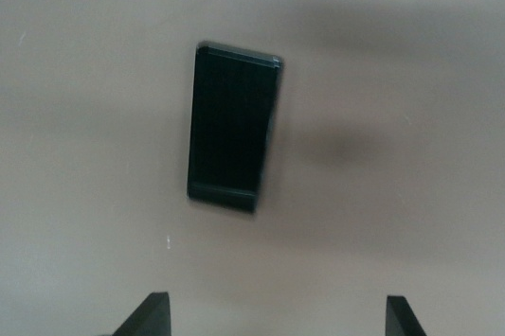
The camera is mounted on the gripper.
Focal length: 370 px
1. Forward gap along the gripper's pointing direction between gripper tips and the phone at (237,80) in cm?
15.3
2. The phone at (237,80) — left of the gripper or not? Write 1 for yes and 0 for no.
1
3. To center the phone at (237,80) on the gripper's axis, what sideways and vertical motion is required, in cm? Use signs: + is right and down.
[-4.4, -11.6]
